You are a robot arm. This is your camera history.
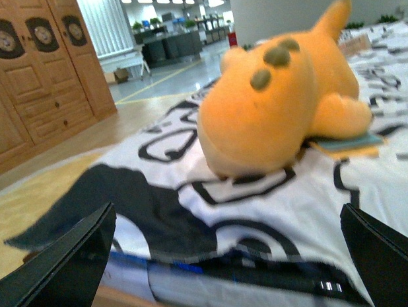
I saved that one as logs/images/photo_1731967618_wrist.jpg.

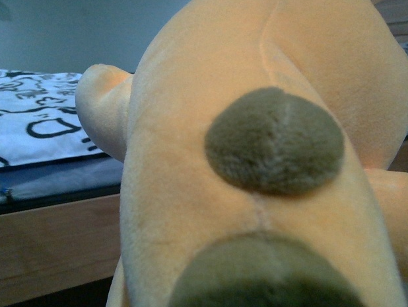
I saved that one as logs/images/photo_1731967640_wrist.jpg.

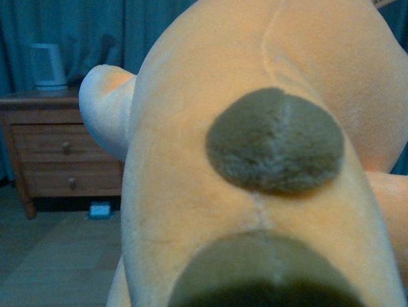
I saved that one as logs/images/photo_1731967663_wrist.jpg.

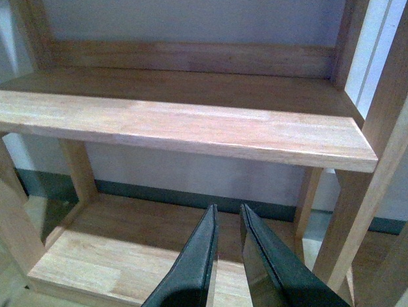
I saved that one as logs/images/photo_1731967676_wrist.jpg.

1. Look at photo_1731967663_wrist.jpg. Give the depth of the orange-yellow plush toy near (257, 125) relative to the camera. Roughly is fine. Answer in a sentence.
The estimated depth of the orange-yellow plush toy near (257, 125) from the camera is 0.06 metres.
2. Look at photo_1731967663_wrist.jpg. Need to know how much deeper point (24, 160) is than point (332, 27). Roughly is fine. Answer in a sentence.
With point (332, 27) set to zero depth, point (24, 160) sits at 0.93 metres.
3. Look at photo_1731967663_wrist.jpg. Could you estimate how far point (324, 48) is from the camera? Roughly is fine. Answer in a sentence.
The photo places point (324, 48) at a depth of 0.09 metres.
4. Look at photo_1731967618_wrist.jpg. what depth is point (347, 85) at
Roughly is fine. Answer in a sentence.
The photo places point (347, 85) at a depth of 0.29 metres.
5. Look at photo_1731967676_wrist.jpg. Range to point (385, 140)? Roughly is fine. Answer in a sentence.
In camera coordinates, point (385, 140) has a depth of 0.26 metres.
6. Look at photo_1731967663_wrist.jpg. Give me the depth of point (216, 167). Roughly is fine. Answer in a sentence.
The z-distance from the camera to point (216, 167) is 0.07 metres.
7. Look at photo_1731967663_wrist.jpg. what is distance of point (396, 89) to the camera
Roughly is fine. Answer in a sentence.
The z-distance from the camera to point (396, 89) is 0.10 metres.
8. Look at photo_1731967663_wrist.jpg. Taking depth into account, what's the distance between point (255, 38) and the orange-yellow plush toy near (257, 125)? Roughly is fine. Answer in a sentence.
A straight line from point (255, 38) to the orange-yellow plush toy near (257, 125) would be 0.03 metres long.
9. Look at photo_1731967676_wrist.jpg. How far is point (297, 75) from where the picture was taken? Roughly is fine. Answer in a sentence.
From where the picture was taken, point (297, 75) is about 0.50 metres away.
